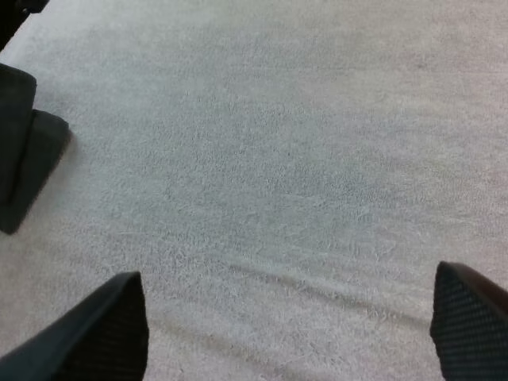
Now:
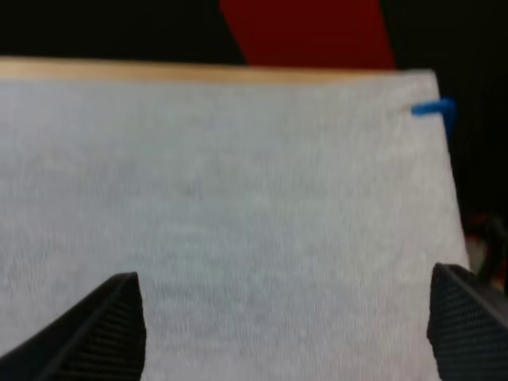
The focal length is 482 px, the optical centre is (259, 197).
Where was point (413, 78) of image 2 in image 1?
out of view
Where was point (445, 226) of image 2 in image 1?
out of view
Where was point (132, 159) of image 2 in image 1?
[358, 30]
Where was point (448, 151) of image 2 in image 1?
out of view
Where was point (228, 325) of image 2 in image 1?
[465, 205]
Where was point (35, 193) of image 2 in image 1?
[263, 66]
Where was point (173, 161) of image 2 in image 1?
[403, 30]
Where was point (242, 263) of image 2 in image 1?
[484, 143]
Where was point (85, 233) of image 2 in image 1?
[311, 106]
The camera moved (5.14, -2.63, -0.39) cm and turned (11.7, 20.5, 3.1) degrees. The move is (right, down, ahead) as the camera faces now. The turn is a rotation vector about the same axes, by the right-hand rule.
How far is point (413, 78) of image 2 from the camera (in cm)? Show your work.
In image 1: out of view, so can't triangulate
Estimated depth ≈ 65.0 cm
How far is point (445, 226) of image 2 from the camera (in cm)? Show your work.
In image 1: out of view, so can't triangulate
Estimated depth ≈ 50.0 cm
